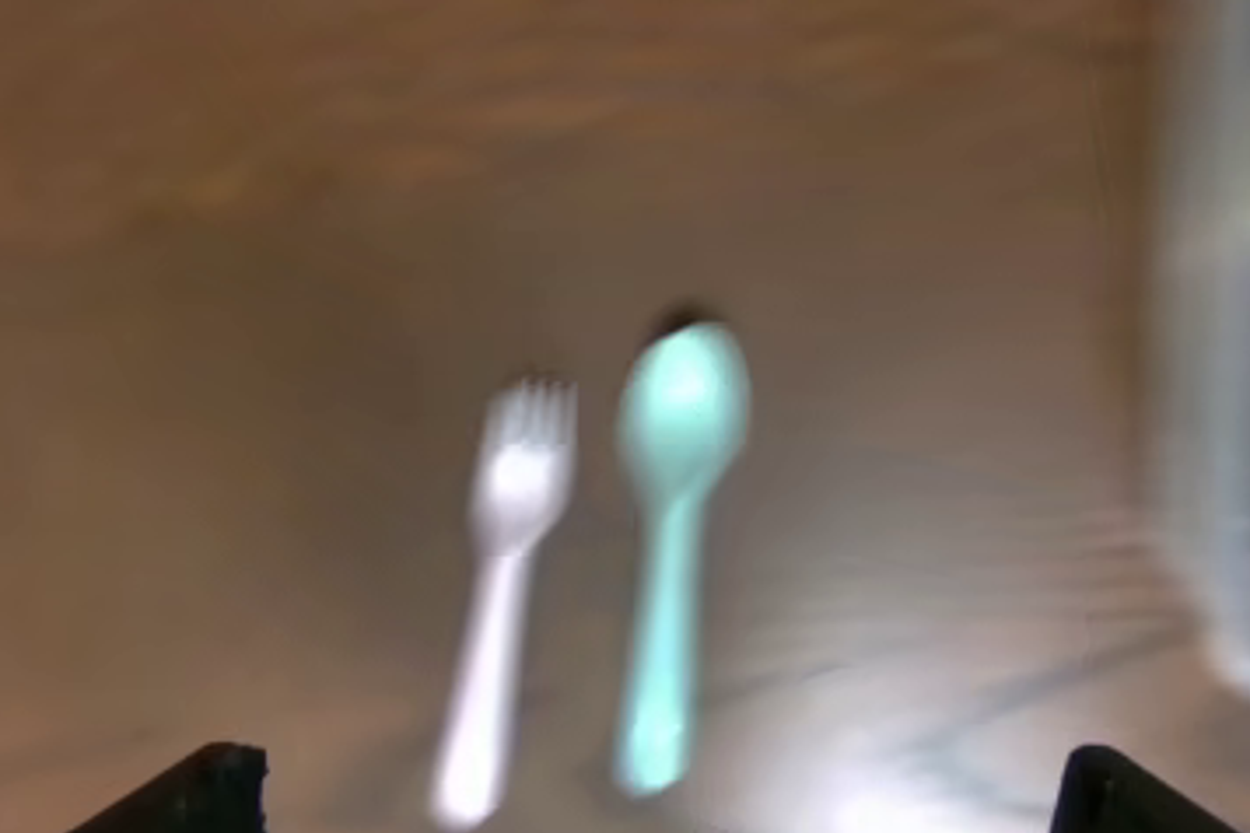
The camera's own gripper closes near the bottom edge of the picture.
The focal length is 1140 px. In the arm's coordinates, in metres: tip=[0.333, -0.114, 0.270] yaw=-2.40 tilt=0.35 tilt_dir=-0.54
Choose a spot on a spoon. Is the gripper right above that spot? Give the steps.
Spoon: at (684, 407)
Going straight down, the gripper lands at: (727, 405)
Error right in the image ≈ -0.014 m
Error up in the image ≈ -0.001 m
Image right, in the arm's axes = (cos(yaw), sin(yaw)) = (cos(-2.40), sin(-2.40)) = (-0.737, -0.675)
Image up, in the arm's axes = (-sin(yaw), cos(yaw)) = (0.675, -0.737)
Move = error right × image right + error up × image up = -0.014 × (-0.737, -0.675) + (-0.001) × (0.675, -0.737) = (0.010, 0.010) m
Goal = tip + move = (0.333, -0.114) + (0.010, 0.010) = (0.343, -0.104) m
Length of the move = √(0.010² + 0.010²) = 0.014 m
Lined up (within 0.02 m)? 0.014 < 0.02, so yes
